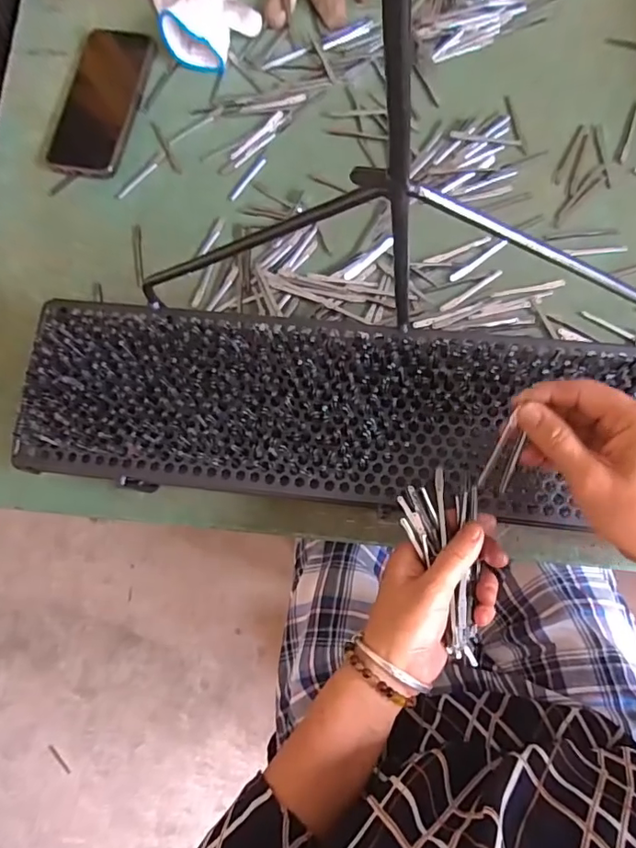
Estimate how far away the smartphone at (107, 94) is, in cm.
52.1
